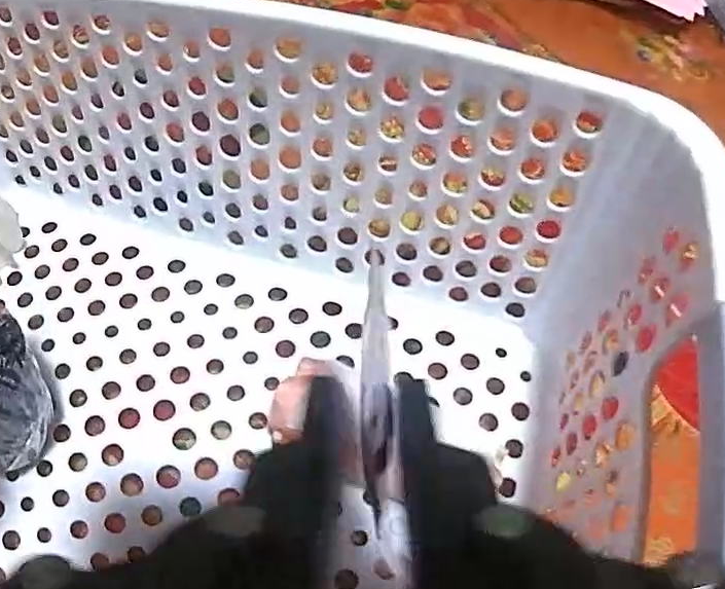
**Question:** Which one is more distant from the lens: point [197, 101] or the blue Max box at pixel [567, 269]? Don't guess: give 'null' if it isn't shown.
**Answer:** null

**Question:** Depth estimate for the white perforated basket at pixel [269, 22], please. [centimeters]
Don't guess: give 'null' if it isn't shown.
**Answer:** roughly 17.5 cm

